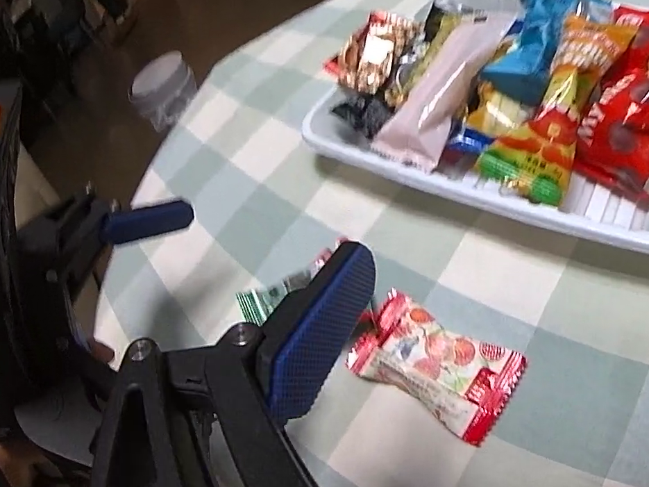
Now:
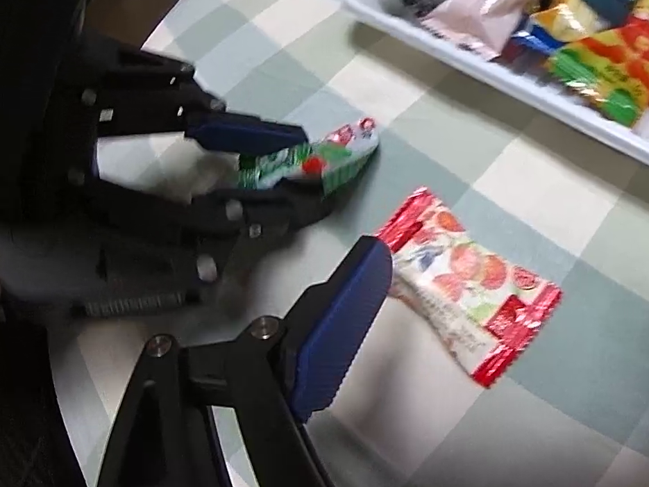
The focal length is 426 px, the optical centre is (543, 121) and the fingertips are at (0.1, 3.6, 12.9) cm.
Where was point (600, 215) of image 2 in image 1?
[550, 285]
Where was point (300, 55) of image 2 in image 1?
[277, 188]
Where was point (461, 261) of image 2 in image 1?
[434, 346]
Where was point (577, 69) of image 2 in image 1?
[501, 166]
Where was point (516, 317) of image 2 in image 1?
[489, 384]
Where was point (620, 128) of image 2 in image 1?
[549, 209]
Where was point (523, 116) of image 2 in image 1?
[470, 212]
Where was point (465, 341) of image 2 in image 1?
[449, 411]
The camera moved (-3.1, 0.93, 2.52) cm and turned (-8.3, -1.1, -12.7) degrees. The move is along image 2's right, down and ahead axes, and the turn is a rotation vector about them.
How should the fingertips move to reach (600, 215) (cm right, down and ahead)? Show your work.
Match in image 1: (550, 285)
Lens distortion: small
Without the rotation = (550, 285) rotated by (8.3, 1.1, 12.7) degrees = (530, 216)
Shift in x = 530 - 600 = -70 px
Pixels from centre = 530 - 543 = -13 px
Depth = (focal length × move right - pixels from centre × move ahead) / shift = (426 × (-3.1) - (-13) × 2.52) / (-70) = (-1320.6 - (-32.76)) / (-70) = -1287.84 / (-70) = 18.4 cm
Right of the camera = (x - centre x) × depth / focal length = (600 - 543) × 18.4 / 426 = 2.5 cm
Down from the camera = (y - centre y) × depth / focal length = (215 - 121) × 18.4 / 426 = 4.1 cm
Offset = (right, down, depth) - fingertips = (2.5, 4.1, 18.4) - (0.1, 3.6, 12.9) = (2.4, 0.5, 5.5) cm
Is that point where the fingertips would close? no
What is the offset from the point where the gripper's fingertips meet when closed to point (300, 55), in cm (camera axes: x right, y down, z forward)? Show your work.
Match in image 1: (277, 188)
Lens distortion: too large to triangulate
Depth by eye ≈ 23.6 cm
Right of the camera ≈ -15.4 cm
Down from the camera ≈ -4.2 cm
Offset = (right, down, depth) - fingertips = (-15.4, -4.2, 23.6) - (0.1, 3.6, 12.9) = (-15.5, -7.8, 10.7) cm
Is that point where the fingertips would close? no
